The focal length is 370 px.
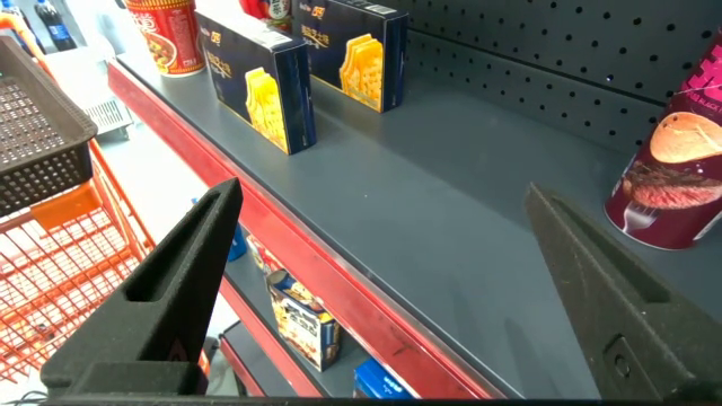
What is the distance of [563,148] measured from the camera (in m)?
0.389

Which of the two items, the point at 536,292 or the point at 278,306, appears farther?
the point at 278,306

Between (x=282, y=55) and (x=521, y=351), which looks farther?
(x=282, y=55)

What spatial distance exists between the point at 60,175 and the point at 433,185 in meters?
0.509

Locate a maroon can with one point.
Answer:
[666,169]

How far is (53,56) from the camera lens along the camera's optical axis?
153.2 centimetres

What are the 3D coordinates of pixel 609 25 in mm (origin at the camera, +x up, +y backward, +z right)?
(171, -356, 240)

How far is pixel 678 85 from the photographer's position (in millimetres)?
343

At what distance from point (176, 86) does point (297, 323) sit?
37.3 centimetres

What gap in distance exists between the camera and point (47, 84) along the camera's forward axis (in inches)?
22.16

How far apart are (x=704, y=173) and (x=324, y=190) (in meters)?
0.279

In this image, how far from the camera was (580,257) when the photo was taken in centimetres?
9.4

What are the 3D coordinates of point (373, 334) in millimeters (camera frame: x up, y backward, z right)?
(-101, -275, 8)

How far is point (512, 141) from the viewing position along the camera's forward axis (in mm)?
398

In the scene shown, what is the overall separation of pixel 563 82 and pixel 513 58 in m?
0.064

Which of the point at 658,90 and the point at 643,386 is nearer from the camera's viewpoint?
the point at 643,386

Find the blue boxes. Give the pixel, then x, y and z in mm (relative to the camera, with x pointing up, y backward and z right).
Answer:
[265,84], at (112, -350, -94)

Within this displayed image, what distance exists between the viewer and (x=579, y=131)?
0.412 m

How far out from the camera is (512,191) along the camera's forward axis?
13.44 inches
